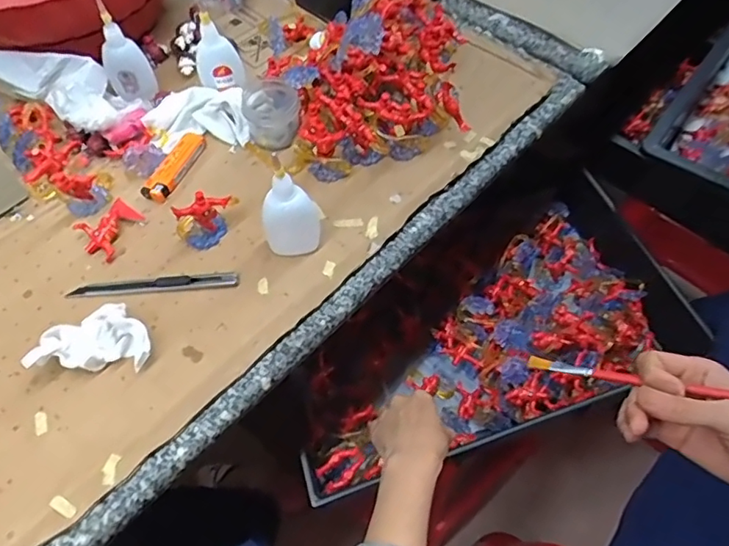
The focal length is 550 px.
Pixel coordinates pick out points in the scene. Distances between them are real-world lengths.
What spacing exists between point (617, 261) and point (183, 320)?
66.9 centimetres

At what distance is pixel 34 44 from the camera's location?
53.7 centimetres

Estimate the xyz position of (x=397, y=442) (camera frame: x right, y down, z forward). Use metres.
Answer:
(0.031, 0.155, 0.499)

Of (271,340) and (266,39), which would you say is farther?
(266,39)

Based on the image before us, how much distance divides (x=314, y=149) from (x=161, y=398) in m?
0.25

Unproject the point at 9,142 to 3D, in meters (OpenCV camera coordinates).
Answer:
(-0.347, -0.128, 0.534)

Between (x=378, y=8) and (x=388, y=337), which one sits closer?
(x=378, y=8)

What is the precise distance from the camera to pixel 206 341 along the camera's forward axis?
0.42 metres

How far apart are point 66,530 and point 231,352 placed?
0.15m

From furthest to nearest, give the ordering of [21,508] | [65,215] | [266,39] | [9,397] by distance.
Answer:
[266,39] → [65,215] → [9,397] → [21,508]

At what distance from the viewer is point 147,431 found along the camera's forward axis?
39.0 cm

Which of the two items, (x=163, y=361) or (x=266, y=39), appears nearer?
(x=163, y=361)

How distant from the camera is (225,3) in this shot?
0.68 metres

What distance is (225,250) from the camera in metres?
0.47

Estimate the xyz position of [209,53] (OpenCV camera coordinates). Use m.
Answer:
(-0.155, -0.219, 0.547)

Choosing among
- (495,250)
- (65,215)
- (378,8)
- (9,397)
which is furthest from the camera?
(495,250)

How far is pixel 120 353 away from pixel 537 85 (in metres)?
0.48

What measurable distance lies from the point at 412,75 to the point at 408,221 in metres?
0.15

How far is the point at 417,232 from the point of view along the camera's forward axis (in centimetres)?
48.5

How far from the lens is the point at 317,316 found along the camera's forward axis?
0.44 meters

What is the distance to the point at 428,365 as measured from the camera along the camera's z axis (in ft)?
2.19

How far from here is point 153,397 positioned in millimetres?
401

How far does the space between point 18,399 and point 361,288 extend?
0.27 meters
